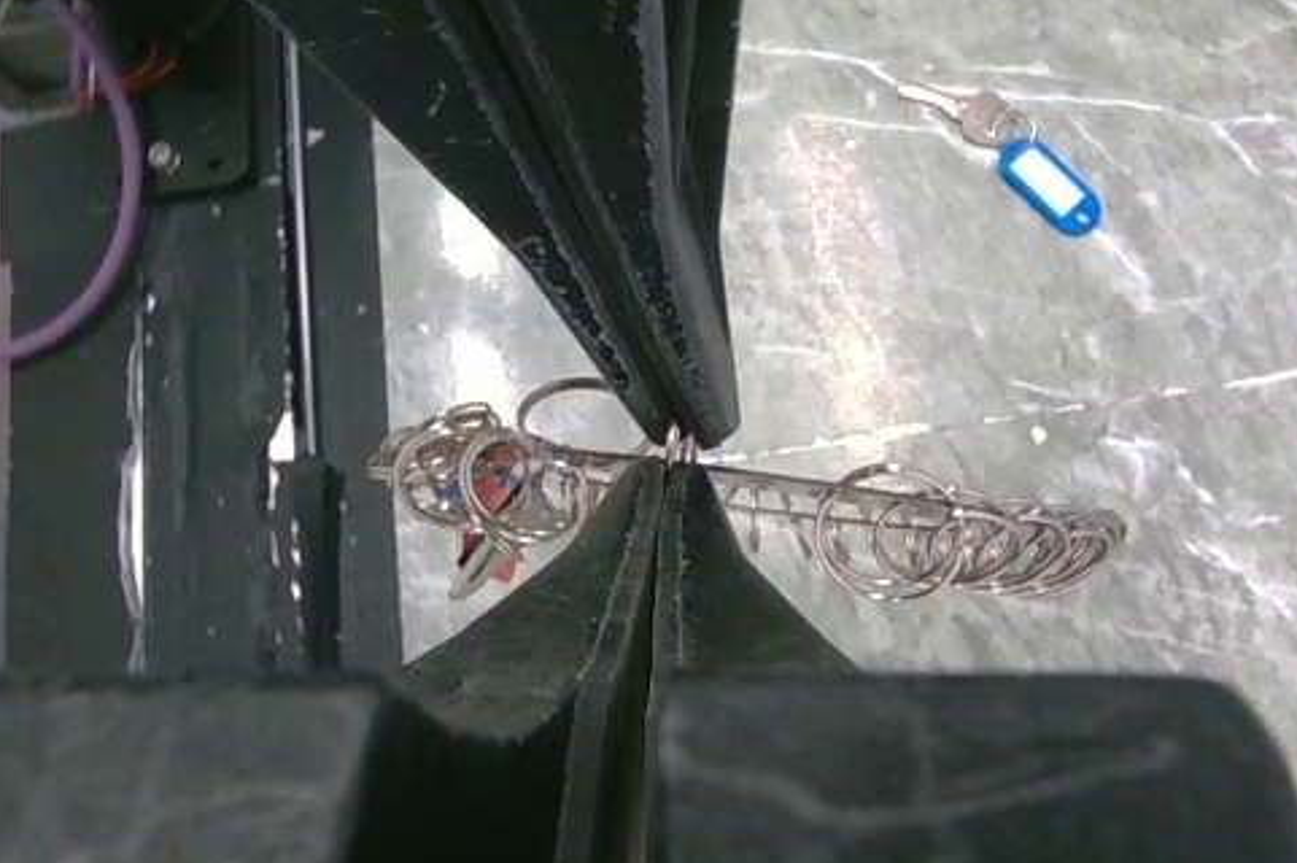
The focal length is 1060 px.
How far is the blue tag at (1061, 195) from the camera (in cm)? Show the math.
True size ≈ 5.0 cm
Endpoints: (1008, 145), (1096, 228)
Size in the image = √((1096 − 1008)² + (228 − 145)²) = 121 px
Distance = focal length × true size ÷ size in the image = 1060 × 5.0 ÷ 121 = 43.8 cm
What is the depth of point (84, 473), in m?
0.425
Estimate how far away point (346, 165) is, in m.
0.463
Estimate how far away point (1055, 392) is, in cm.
41.6
